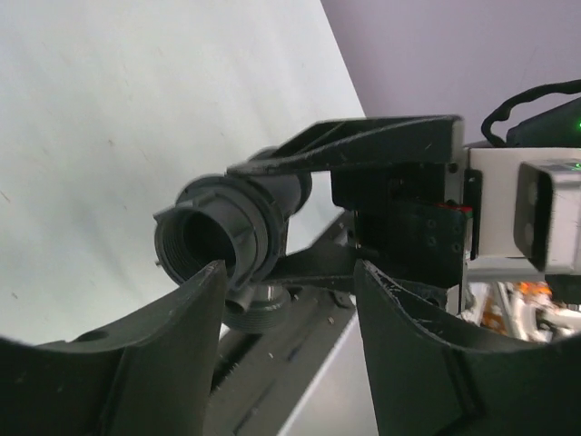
From the viewpoint of this photo, point (425, 65) is 704 millimetres away.
Seen from the camera, point (17, 226) lies at a depth of 295 millimetres.
Looking through the camera, point (182, 15) is about 446 millimetres away.
The image puts point (337, 85) at a depth of 697 millimetres.
Point (197, 191) appears at a camera distance of 195 millimetres.
For point (223, 233) versus point (93, 40), the deeper object is point (93, 40).
A string stretched from point (425, 65) to point (197, 191) would measure 667 millimetres.
